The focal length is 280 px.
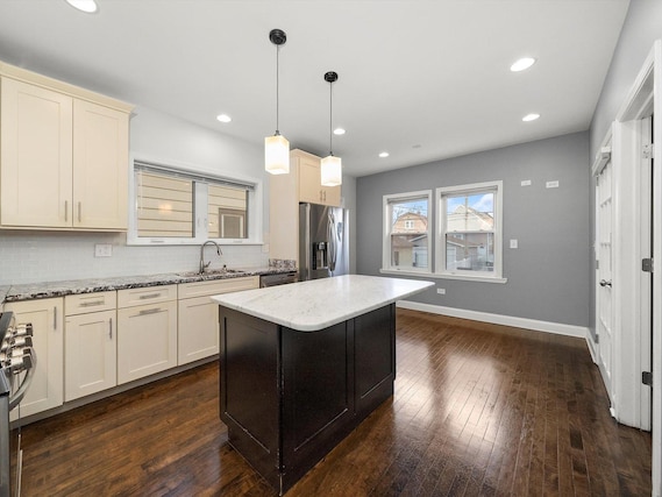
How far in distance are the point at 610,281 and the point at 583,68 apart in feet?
5.72

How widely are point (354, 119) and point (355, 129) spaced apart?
29 cm

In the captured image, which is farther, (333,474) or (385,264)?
(385,264)

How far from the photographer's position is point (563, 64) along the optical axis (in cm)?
234

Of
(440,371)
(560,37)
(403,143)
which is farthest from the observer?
(403,143)

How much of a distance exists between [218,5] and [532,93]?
9.18ft

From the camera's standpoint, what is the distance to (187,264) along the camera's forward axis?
10.4 ft

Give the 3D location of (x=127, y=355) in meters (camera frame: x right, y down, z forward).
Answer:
(-1.70, 0.89, 2.24)

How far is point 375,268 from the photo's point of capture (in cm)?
573

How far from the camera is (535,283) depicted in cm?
407

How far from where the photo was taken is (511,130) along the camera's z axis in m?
3.66

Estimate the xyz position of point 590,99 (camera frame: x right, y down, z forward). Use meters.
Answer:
(2.53, -1.46, 2.91)

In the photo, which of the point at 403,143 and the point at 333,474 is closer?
the point at 333,474

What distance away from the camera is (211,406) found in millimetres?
2126

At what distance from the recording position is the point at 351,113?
3.09 metres

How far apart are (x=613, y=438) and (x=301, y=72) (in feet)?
11.1

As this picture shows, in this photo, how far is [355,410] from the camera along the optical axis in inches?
73.8

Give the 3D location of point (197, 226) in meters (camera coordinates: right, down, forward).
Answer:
(-1.62, -0.27, 3.30)

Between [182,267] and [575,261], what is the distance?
4.88 metres

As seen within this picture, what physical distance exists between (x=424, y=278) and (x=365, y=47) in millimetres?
3856

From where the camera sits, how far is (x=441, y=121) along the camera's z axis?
3335 mm

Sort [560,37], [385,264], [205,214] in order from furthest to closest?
1. [385,264]
2. [205,214]
3. [560,37]

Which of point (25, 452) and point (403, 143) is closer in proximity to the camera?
point (25, 452)
